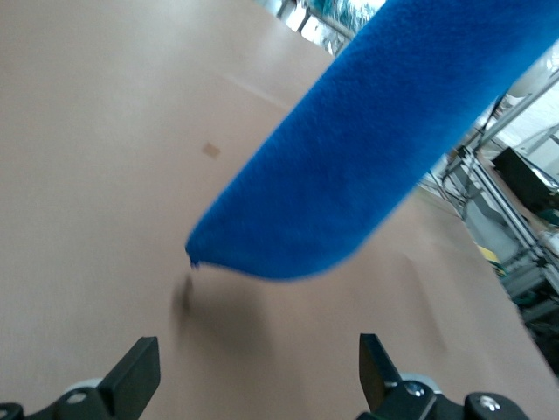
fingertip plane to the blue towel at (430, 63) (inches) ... 1.2
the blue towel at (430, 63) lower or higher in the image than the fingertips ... higher
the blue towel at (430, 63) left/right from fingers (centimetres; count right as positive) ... 9.1
